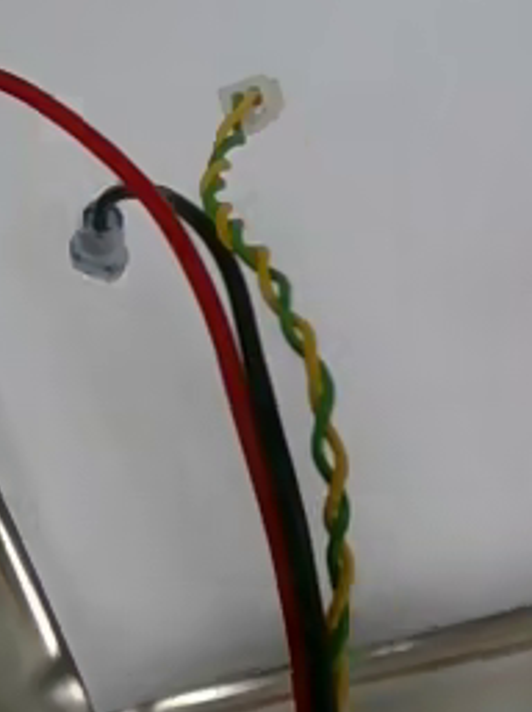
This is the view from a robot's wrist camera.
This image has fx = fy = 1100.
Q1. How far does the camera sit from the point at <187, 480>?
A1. 0.228 metres

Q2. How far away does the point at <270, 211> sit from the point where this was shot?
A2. 0.206 metres

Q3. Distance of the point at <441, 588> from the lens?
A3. 0.229 metres

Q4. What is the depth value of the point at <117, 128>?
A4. 0.205 metres

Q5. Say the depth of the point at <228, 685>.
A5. 0.243 metres

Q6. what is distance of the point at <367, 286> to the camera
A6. 0.209 metres

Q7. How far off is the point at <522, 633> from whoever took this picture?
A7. 0.225 metres

